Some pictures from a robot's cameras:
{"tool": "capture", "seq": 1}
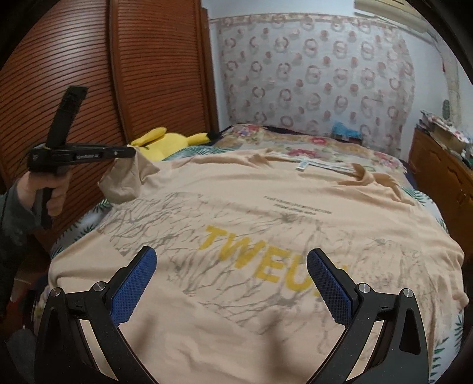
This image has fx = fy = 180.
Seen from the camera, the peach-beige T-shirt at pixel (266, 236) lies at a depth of 21cm.
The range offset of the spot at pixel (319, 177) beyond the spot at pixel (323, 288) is 23cm.
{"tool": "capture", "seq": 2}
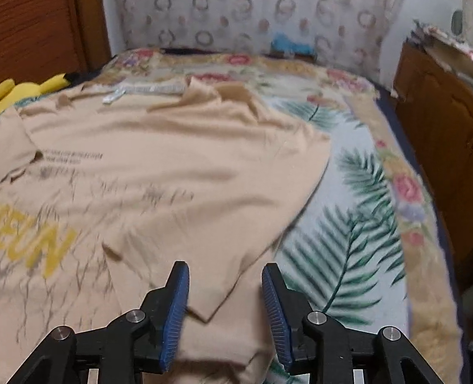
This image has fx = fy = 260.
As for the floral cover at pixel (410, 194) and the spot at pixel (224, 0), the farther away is the spot at pixel (224, 0).
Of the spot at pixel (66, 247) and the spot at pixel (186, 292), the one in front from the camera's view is the spot at pixel (186, 292).
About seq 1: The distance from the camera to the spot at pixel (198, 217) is 25cm.
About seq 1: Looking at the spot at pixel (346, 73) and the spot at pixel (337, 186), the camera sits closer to the spot at pixel (337, 186).
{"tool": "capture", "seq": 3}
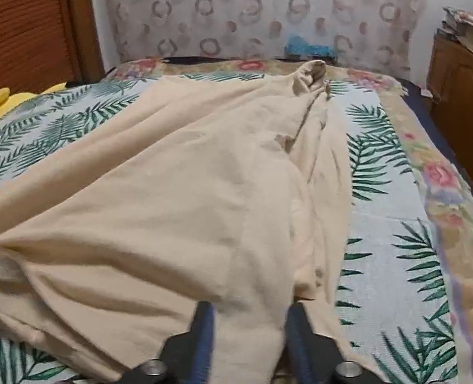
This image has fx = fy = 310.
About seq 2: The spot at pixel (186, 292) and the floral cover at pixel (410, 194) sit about 70cm from each other.
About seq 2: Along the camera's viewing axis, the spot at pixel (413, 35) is 129cm out.
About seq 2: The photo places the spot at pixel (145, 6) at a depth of 159cm.
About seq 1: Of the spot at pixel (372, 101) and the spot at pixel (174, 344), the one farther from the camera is the spot at pixel (372, 101).
